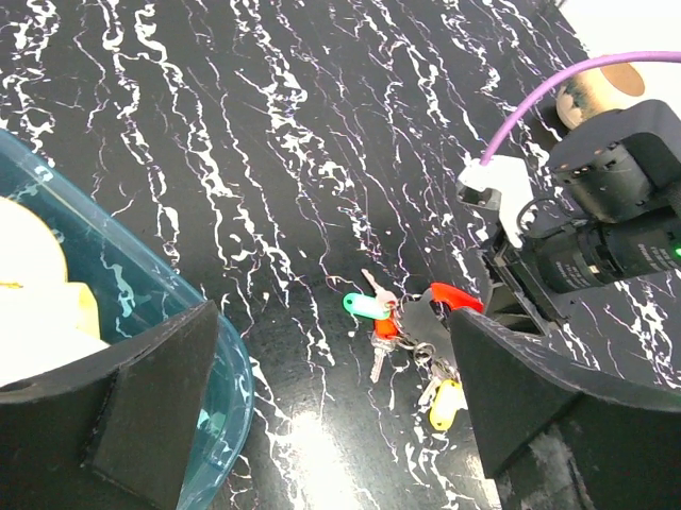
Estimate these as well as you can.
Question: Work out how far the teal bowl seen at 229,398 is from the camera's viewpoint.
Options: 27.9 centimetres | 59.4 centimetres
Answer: 27.9 centimetres

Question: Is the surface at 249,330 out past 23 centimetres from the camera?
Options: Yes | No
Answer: Yes

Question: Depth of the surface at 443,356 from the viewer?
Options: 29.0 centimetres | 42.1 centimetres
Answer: 42.1 centimetres

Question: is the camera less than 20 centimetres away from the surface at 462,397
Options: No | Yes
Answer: No

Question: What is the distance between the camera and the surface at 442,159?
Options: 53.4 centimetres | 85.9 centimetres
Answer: 53.4 centimetres

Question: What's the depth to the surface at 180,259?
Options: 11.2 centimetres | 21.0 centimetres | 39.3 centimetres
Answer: 39.3 centimetres

